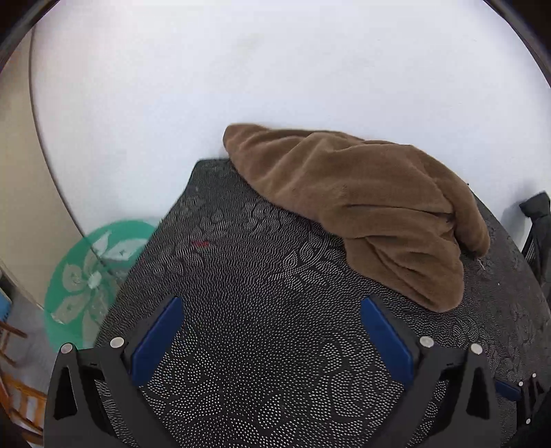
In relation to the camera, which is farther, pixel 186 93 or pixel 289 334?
pixel 186 93

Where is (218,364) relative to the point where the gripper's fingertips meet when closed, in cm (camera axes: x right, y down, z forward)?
(-4.0, 6.4, 0.4)

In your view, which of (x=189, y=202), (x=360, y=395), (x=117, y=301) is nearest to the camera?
(x=360, y=395)

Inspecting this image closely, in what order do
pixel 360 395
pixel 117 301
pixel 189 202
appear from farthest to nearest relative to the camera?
pixel 189 202 → pixel 117 301 → pixel 360 395

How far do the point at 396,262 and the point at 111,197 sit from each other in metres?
0.670

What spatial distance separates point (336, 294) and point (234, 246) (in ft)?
0.386

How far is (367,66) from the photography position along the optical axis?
0.858 feet

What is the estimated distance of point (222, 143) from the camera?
38.5 centimetres

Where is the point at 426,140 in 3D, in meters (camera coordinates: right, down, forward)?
(0.325, -0.196, 0.324)

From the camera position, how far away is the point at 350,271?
19.8 cm

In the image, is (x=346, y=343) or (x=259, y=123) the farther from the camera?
(x=259, y=123)

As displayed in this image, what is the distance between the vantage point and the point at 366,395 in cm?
11.1

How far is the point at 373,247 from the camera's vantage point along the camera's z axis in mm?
201

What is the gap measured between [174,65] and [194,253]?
1.191 ft

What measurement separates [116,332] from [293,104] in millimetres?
413

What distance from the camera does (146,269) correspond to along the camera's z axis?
7.83 inches

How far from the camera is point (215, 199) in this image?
29.7 centimetres

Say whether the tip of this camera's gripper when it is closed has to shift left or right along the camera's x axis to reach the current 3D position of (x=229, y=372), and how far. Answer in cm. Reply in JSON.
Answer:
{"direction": "left", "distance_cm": 3.1}

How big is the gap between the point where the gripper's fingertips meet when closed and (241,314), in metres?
0.056

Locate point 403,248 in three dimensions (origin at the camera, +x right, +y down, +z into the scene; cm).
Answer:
(12.4, 1.4, 17.2)

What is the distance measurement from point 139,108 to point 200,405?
50.6 cm

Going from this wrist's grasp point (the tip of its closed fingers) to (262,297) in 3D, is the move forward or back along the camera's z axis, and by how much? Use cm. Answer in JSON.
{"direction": "forward", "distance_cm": 5.0}

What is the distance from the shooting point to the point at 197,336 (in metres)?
0.151

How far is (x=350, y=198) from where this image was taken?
0.197 meters

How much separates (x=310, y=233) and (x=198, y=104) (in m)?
0.325

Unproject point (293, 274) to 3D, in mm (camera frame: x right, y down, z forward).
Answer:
(20, 38, 199)
